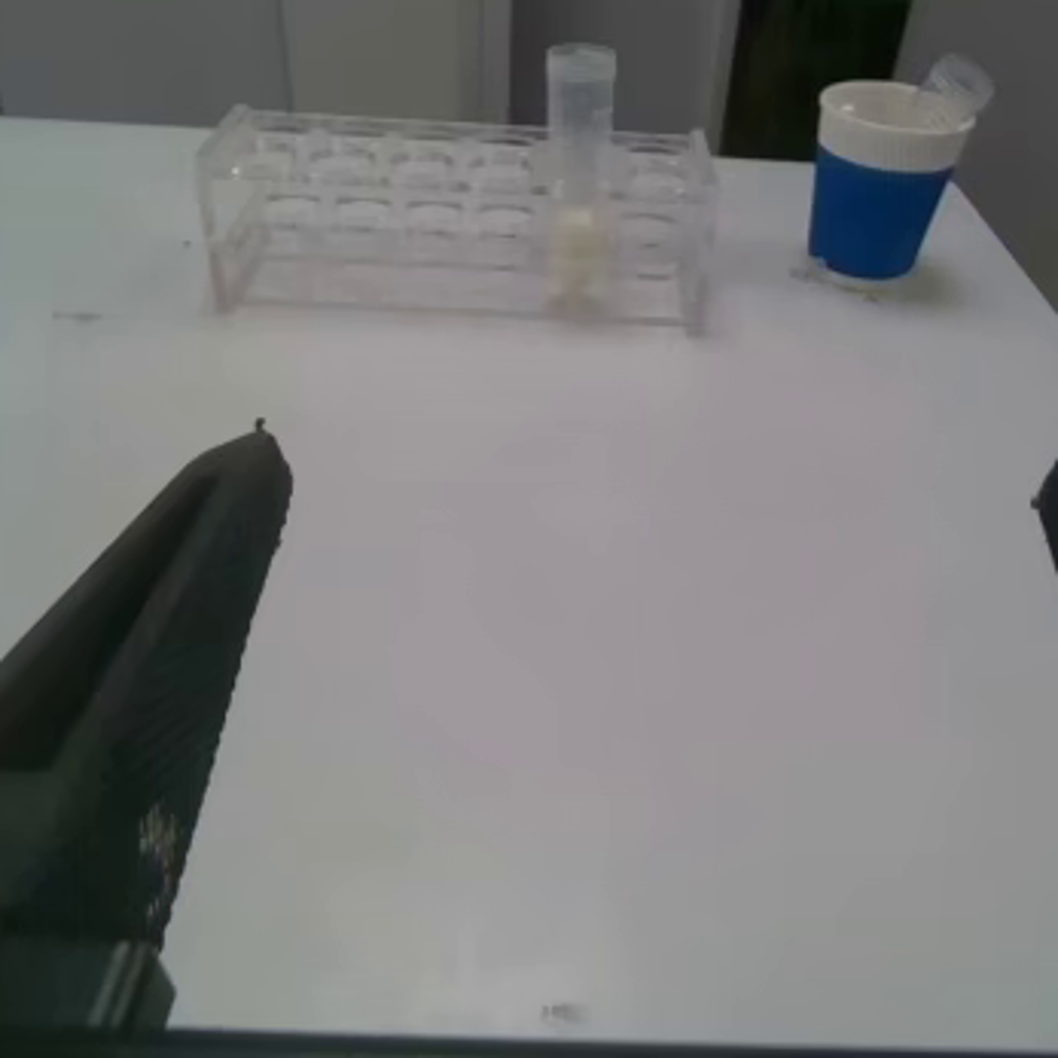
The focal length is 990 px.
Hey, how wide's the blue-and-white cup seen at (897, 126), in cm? 6.4
